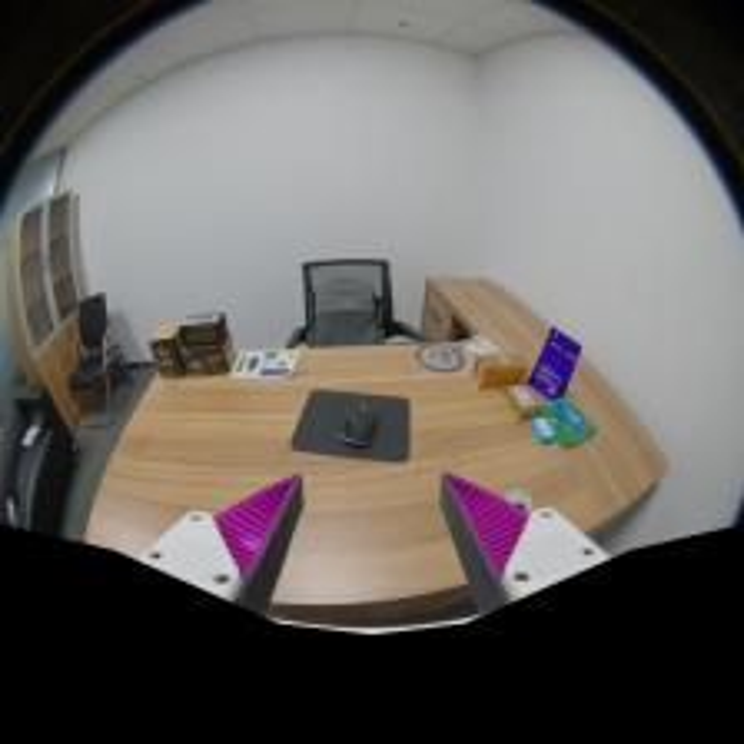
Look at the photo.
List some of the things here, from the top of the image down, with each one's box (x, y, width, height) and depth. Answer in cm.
black chair: [286, 259, 139, 90], 126.4 cm
dark brown box: [179, 312, 50, 33], 70.2 cm
brown cardboard box: [149, 326, 34, 53], 67.8 cm
small blue packet: [528, 329, 53, 73], 73.3 cm
brown cardboard box: [179, 332, 53, 43], 73.7 cm
brown cardboard box: [472, 355, 56, 34], 75.1 cm
black mouse pad: [292, 389, 117, 73], 67.4 cm
green packet: [541, 399, 54, 49], 62.5 cm
black computer mouse: [335, 405, 40, 43], 61.5 cm
small blue packet: [531, 415, 24, 30], 63.4 cm

